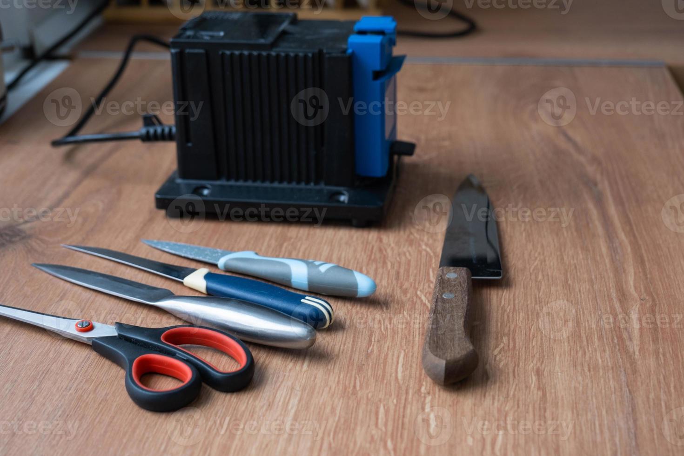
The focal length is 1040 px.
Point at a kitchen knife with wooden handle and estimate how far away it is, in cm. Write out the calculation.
Position in the image: (458, 284)
Edges: (441, 384), (478, 181)
Size in pixels = √((478 - 441)² + (384 - 181)²) = 206 px
Actual size ≈ 14.2 cm
Depth = focal length × actual size / size in pixels = 1040 × 14.2 / 206 = 71.7 cm
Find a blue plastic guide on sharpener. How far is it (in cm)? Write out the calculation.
Position in the image: (373, 92)
Edges: (373, 176), (375, 17)
Size in pixels = √((375 - 373)² + (176 - 17)²) = 159 px
Actual size ≈ 12.1 cm
Depth = focal length × actual size / size in pixels = 1040 × 12.1 / 159 = 79.1 cm
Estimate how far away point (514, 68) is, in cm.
114.6
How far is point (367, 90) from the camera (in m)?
0.786
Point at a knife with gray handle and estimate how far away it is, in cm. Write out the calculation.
Position in the image: (199, 308)
Edges: (35, 265), (314, 339)
Size in pixels = √((314 - 35)² + (339 - 265)²) = 289 px
Actual size ≈ 18.7 cm
Depth = focal length × actual size / size in pixels = 1040 × 18.7 / 289 = 67.3 cm
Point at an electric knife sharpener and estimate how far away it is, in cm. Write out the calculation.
Position in the image: (285, 116)
Edges: (176, 116), (395, 116)
Size in pixels = 395 - 176 = 219 px
Actual size ≈ 17.0 cm
Depth = focal length × actual size / size in pixels = 1040 × 17.0 / 219 = 80.7 cm
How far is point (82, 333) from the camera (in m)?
0.676
